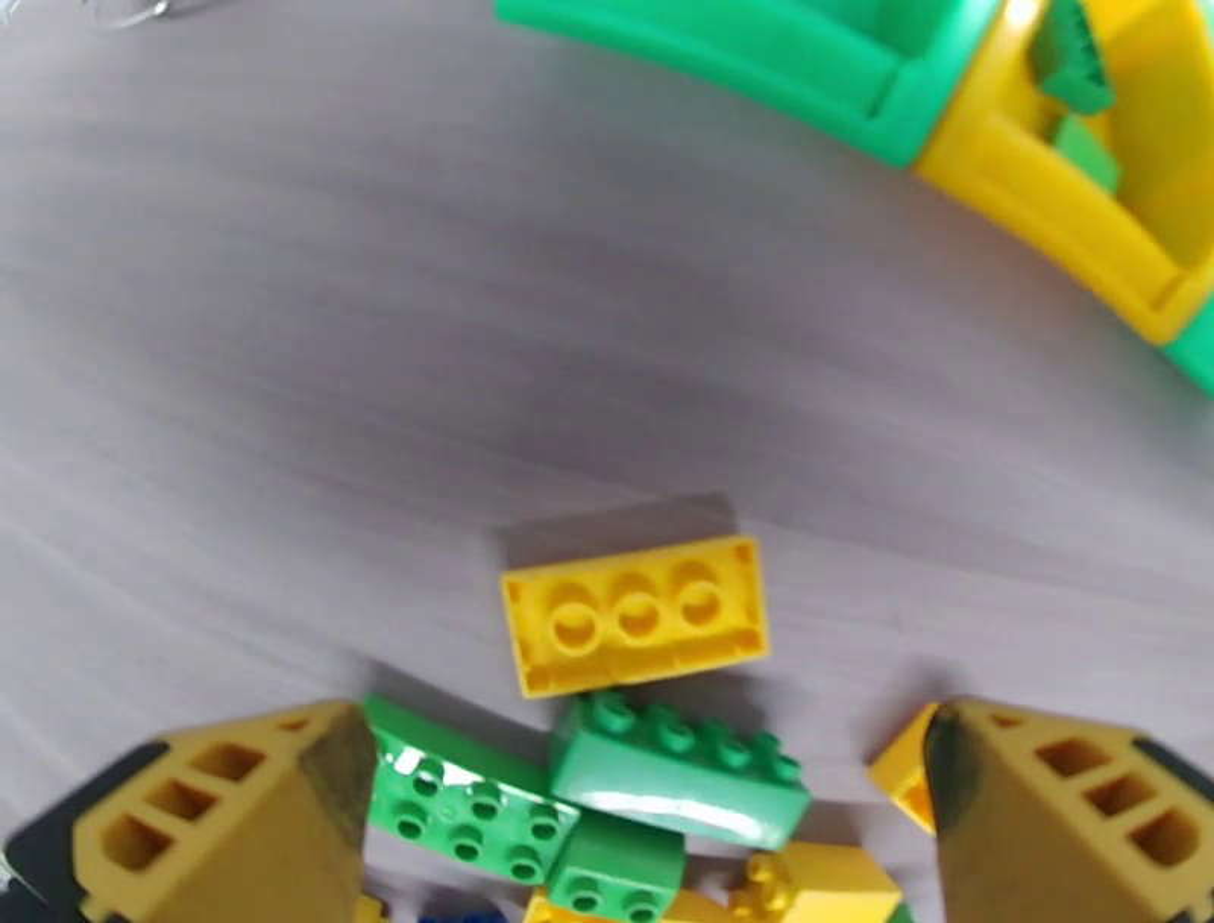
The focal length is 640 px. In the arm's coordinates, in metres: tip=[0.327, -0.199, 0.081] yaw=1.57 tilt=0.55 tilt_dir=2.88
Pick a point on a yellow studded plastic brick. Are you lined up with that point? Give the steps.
Yellow studded plastic brick: pixel (635, 615)
Where the gripper would land: (604, 647)
Gap right in the picture ≈ 0.008 m
Gap up in the picture ≈ 0.007 m
Picture right, in the arm's axes = (cos(yaw), sin(yaw)) = (cos(1.57), sin(1.57)) = (0.001, 1.000)
Picture up, in the arm's axes = (-sin(yaw), cos(yaw)) = (-1.000, 0.001)
Move = gap right · picture right + gap up · picture up = 0.008 · (0.001, 1.000) + 0.007 · (-1.000, 0.001) = (-0.007, 0.008) m
Goal = tip + move = (0.327, -0.199) + (-0.007, 0.008) = (0.320, -0.191) m
Length of the move = √((-0.007)² + 0.008²) = 0.011 m
Lined up (within 0.02 m)? 0.011 < 0.02, so yes
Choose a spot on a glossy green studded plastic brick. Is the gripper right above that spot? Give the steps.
Glossy green studded plastic brick: pixel (679, 771)
Where the gripper would land: (604, 647)
Gap right in the picture ≈ 0.015 m
Gap up in the picture ≈ -0.027 m
Picture right, in the arm's axes = (cos(yaw), sin(yaw)) = (cos(1.57), sin(1.57)) = (0.001, 1.000)
Picture up, in the arm's axes = (-sin(yaw), cos(yaw)) = (-1.000, 0.001)
Move = gap right · picture right + gap up · picture up = 0.015 · (0.001, 1.000) + (-0.027) · (-1.000, 0.001) = (0.027, 0.015) m
Goal = tip + move = (0.327, -0.199) + (0.027, 0.015) = (0.354, -0.184) m
Length of the move = √(0.027² + 0.015²) = 0.031 m
Lined up (within 0.02 m)? 0.031 ≥ 0.02, so no
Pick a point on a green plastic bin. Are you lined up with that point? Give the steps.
Green plastic bin: pixel (789, 61)
Where the gripper would land: (604, 647)
Gap right in the picture ≈ 0.042 m
Gap up in the picture ≈ 0.145 m
Picture right, in the arm's axes = (cos(yaw), sin(yaw)) = (cos(1.57), sin(1.57)) = (0.001, 1.000)
Picture up, in the arm's axes = (-sin(yaw), cos(yaw)) = (-1.000, 0.001)
Move = gap right · picture right + gap up · picture up = 0.042 · (0.001, 1.000) + 0.145 · (-1.000, 0.001) = (-0.145, 0.042) m
Goal = tip + move = (0.327, -0.199) + (-0.145, 0.042) = (0.182, -0.157) m
Length of the move = √((-0.145)² + 0.042²) = 0.151 m
Lined up (within 0.02 m)? 0.151 ≥ 0.02, so no
